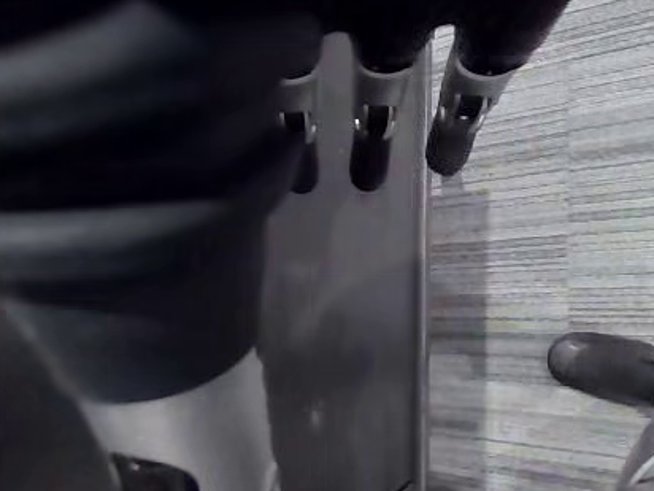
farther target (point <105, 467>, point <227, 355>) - Point <105, 467>.
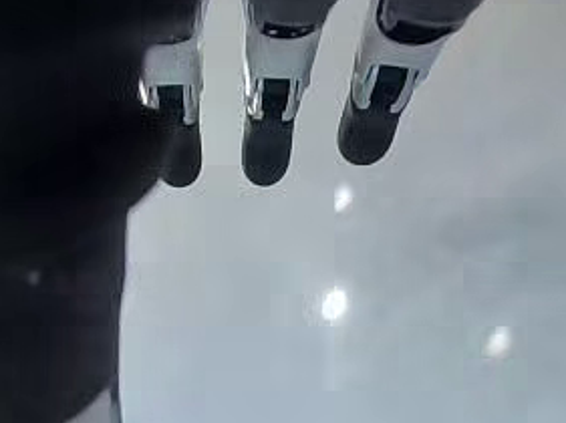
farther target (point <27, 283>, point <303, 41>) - Point <303, 41>.
